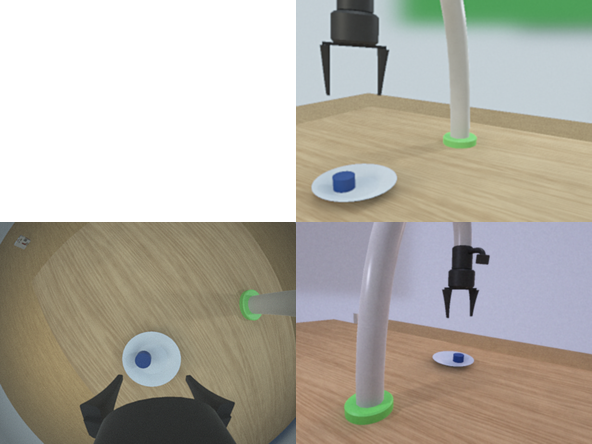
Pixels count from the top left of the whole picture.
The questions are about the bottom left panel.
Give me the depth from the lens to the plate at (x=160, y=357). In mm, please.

323 mm

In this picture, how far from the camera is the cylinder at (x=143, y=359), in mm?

301 mm

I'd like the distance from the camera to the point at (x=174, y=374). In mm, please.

313 mm

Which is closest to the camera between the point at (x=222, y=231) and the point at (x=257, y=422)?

the point at (x=222, y=231)

